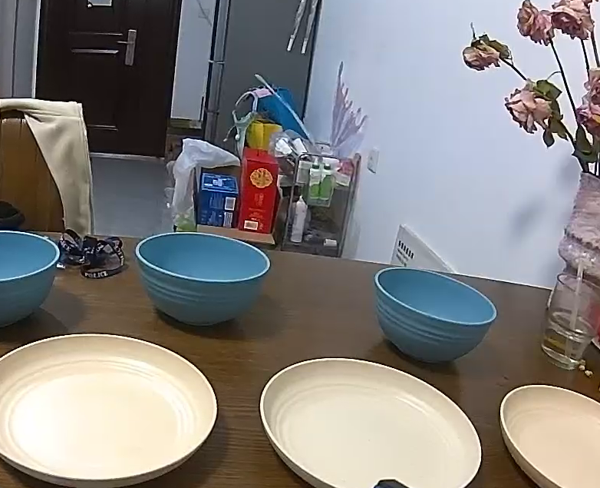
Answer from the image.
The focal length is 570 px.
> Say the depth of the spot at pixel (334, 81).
109.7 in
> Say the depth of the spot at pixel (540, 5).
46.5 in
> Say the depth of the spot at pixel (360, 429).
19.2 in
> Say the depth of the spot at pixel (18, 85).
166.7 in
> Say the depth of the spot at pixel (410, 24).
75.2 in
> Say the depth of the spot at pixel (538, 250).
45.3 in
